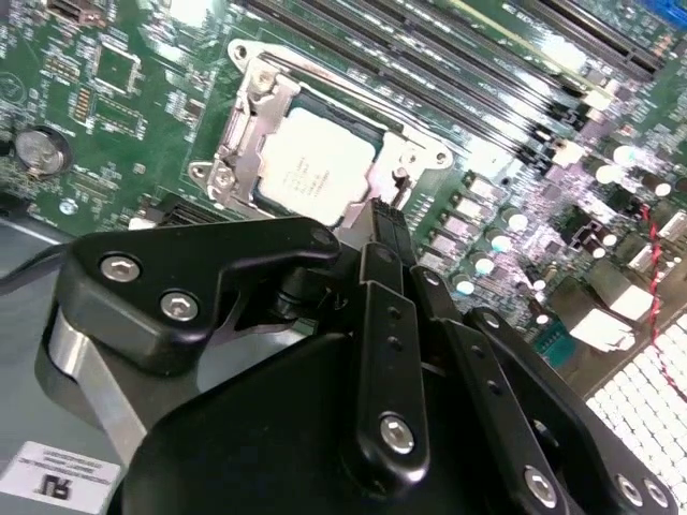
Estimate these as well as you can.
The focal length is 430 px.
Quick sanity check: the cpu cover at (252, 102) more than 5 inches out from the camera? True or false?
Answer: True.
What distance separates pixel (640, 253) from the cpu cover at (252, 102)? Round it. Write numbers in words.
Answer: Seven inches.
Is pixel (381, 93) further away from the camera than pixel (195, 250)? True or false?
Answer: True.
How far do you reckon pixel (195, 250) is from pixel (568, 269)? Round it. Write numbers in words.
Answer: Seven inches.
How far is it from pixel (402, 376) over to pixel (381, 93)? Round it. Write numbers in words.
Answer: Five inches.
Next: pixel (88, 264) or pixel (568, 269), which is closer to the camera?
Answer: Pixel (88, 264).
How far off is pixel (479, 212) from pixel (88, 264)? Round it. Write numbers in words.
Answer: Seven inches.
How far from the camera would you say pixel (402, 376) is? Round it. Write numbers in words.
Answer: Three inches.
